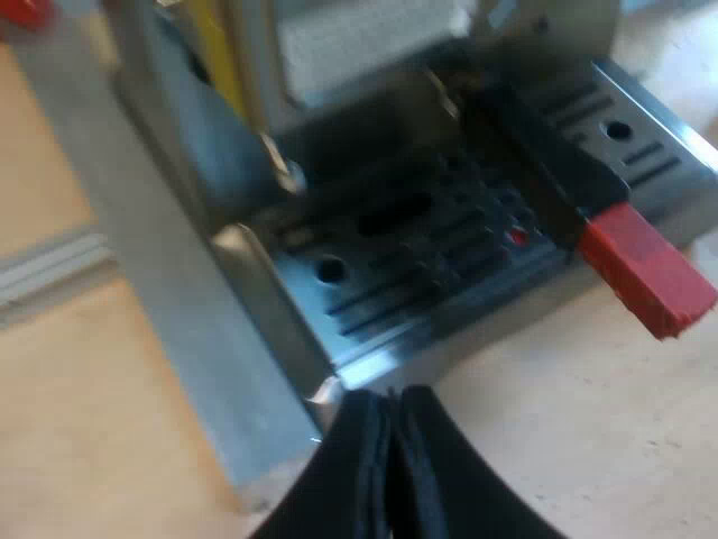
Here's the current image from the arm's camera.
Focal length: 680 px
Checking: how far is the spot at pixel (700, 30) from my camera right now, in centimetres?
59.9 cm from the camera.
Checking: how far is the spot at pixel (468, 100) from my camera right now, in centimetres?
26.9 cm from the camera.
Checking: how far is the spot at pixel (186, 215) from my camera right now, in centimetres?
42.5 cm from the camera.
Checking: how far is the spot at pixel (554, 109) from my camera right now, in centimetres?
46.2 cm from the camera.
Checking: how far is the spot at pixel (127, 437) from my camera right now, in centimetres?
40.1 cm from the camera.
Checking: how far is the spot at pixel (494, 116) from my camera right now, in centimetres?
26.2 cm from the camera.
